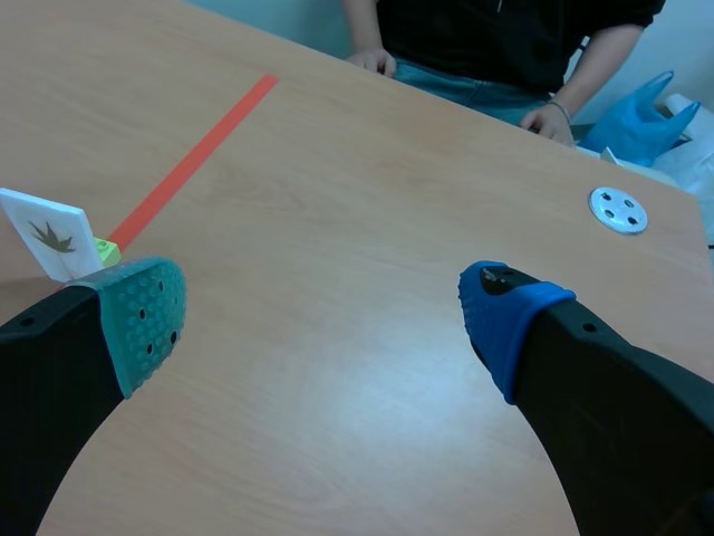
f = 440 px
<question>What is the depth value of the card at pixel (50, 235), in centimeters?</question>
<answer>30.8 cm from the camera.</answer>
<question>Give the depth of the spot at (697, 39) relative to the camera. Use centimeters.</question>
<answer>I'd estimate 155.2 cm.</answer>
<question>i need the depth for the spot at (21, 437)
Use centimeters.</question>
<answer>It's roughly 8.0 cm from the lens.</answer>
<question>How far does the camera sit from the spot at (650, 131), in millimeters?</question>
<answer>Roughly 1586 mm from the viewpoint.</answer>
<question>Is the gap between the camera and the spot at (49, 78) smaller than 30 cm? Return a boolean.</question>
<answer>False</answer>
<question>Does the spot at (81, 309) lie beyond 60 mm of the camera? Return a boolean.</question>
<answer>True</answer>
